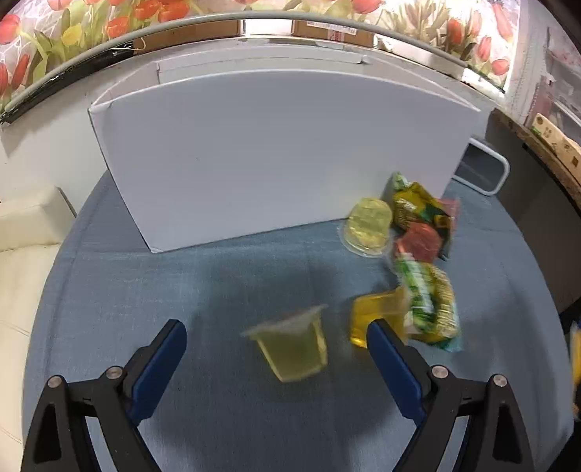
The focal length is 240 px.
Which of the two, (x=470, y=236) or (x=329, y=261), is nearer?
(x=329, y=261)

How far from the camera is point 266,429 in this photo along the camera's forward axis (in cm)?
9.5

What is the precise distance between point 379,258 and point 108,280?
0.209m

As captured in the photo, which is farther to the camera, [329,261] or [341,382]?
[329,261]

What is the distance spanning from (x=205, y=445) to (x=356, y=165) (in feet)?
0.642

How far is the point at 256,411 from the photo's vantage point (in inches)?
4.01

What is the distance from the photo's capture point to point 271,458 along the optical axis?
3.30 inches

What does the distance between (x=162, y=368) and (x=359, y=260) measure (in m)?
0.146

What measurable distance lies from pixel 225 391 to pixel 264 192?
0.401 ft

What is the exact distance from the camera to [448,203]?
0.600 feet

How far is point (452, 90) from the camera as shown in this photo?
0.403m

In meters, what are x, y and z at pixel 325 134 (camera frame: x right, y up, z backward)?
(0.021, 0.060, -0.132)

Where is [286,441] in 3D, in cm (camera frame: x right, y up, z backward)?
(0.0, -10.6, -9.2)

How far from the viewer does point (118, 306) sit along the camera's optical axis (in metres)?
0.131

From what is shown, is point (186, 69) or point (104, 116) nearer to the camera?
point (104, 116)

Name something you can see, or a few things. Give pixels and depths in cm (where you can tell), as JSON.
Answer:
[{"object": "green packet", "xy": [432, 308], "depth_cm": 11.8}, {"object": "pale yellow jelly cup", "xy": [292, 350], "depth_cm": 12.6}, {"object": "blue desk", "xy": [165, 281], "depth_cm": 14.9}, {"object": "white box", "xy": [275, 151], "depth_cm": 13.2}, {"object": "orange jelly cup", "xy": [377, 316]}]

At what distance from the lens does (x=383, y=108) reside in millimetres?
127

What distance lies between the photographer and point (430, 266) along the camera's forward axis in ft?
0.444
